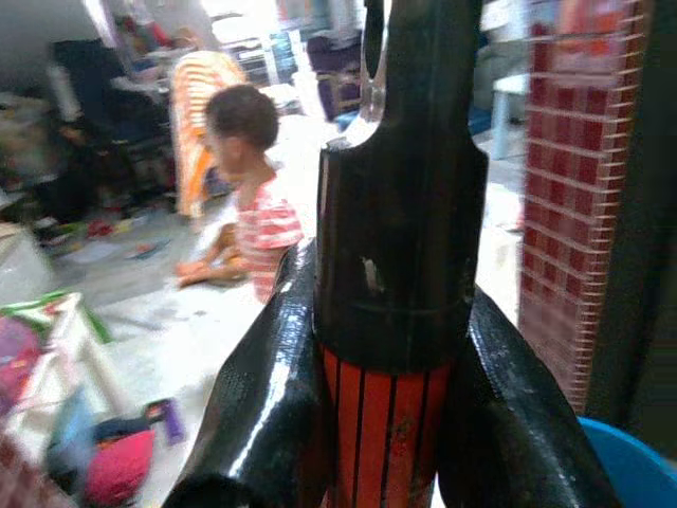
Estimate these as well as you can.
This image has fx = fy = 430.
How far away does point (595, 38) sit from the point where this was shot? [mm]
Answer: approximately 551 millimetres
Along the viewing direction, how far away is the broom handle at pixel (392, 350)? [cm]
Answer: approximately 5.7 centimetres
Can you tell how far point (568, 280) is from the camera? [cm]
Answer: approximately 73.1 centimetres
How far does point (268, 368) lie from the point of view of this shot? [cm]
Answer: approximately 5.6 centimetres
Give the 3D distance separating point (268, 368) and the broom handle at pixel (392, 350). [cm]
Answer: approximately 1.7 centimetres
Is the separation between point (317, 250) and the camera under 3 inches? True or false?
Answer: true
